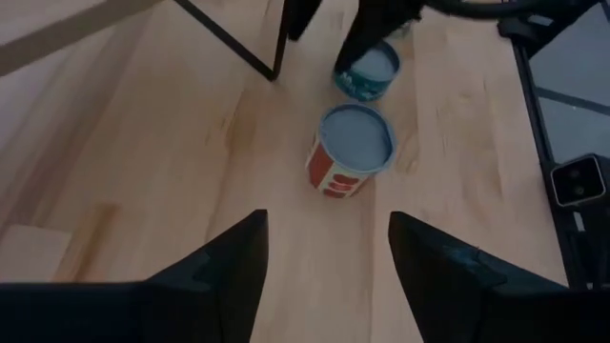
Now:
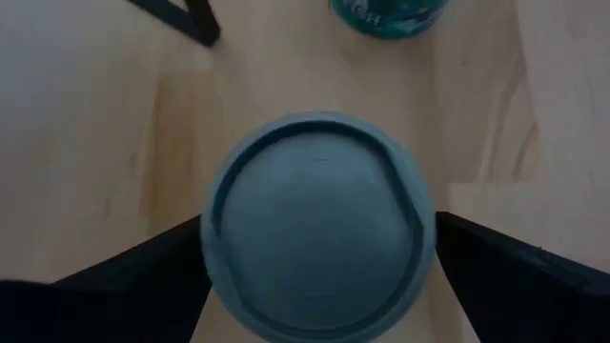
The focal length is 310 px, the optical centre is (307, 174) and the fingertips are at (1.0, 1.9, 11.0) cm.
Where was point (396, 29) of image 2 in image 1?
[361, 95]
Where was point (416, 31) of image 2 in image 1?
[370, 99]
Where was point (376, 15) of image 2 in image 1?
[354, 86]
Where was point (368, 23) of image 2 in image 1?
[350, 89]
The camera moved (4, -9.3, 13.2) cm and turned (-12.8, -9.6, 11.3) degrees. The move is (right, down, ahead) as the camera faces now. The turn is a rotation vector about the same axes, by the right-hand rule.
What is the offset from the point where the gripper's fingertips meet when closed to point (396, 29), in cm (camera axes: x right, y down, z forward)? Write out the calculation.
Match in image 1: (361, 95)
Lens distortion: small
Without the rotation = (361, 95) rotated by (12.8, 9.6, -11.3) degrees = (398, -6)
Shift in y = -6 - 29 = -35 px
Pixels from centre = -6 - 174 = -180 px
Depth = (focal length * move down - pixels from centre * move ahead) / shift = (310 * (-9.3) - (-180) * 13.2) / (-35) = (-2883 - (-2376)) / (-35) = -507 / (-35) = 14.5 cm
Right of the camera = (x - centre x) * depth / focal length = (396 - 307) * 14.5 / 310 = 4.2 cm
Down from the camera = (y - centre y) * depth / focal length = (29 - 174) * 14.5 / 310 = -6.8 cm
Offset = (right, down, depth) - fingertips = (4.2, -6.8, 14.5) - (1.0, 1.9, 11.0) = (3.2, -8.7, 3.5) cm
Between the fingers? no
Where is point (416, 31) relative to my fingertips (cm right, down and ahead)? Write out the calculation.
Match in image 1: (370, 99)
Lens distortion: small
Without the rotation = (370, 99) rotated by (12.8, 9.6, -11.3) degrees = (409, -4)
Shift in y = -4 - 31 = -35 px
Pixels from centre = -4 - 174 = -178 px
Depth = (focal length * move down - pixels from centre * move ahead) / shift = (310 * (-9.3) - (-178) * 13.2) / (-35) = (-2883 - (-2349.6)) / (-35) = -533.4 / (-35) = 15.2 cm
Right of the camera = (x - centre x) * depth / focal length = (416 - 307) * 15.2 / 310 = 5.3 cm
Down from the camera = (y - centre y) * depth / focal length = (31 - 174) * 15.2 / 310 = -7.0 cm
Offset = (right, down, depth) - fingertips = (5.3, -7.0, 15.2) - (1.0, 1.9, 11.0) = (4.3, -8.9, 4.2) cm
Between the fingers? no
